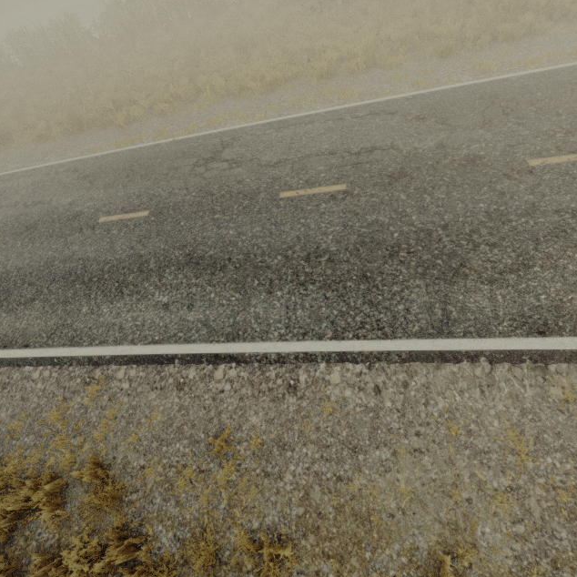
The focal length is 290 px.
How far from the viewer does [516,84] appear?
719cm

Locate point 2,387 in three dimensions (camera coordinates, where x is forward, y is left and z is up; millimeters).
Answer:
(5879, 5778, -1991)

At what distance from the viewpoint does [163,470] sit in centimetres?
441

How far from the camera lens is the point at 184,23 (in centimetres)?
1701

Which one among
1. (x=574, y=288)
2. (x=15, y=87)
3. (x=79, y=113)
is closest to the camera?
(x=574, y=288)

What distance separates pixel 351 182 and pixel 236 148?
381 centimetres

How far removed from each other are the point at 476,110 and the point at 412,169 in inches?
100

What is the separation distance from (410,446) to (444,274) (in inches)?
107

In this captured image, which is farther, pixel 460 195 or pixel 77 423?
pixel 460 195

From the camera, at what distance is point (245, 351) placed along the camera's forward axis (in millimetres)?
4989

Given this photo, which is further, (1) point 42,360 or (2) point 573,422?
(1) point 42,360

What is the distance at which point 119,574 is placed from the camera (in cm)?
385

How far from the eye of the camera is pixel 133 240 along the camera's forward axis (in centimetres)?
702

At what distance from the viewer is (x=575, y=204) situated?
16.3ft

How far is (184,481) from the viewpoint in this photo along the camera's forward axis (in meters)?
4.23

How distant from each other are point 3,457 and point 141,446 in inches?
106

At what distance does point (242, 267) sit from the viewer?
5875mm

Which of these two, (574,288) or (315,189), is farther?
(315,189)

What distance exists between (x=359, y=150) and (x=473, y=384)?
557 cm

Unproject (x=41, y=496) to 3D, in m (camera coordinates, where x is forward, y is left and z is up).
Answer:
(4.27, 3.63, -3.05)

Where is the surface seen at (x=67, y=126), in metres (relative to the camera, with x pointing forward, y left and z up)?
(11.79, 8.93, 6.54)

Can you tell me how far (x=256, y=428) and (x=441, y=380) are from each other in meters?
2.83

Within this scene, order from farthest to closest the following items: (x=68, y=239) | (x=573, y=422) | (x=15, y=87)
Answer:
(x=15, y=87) > (x=68, y=239) > (x=573, y=422)
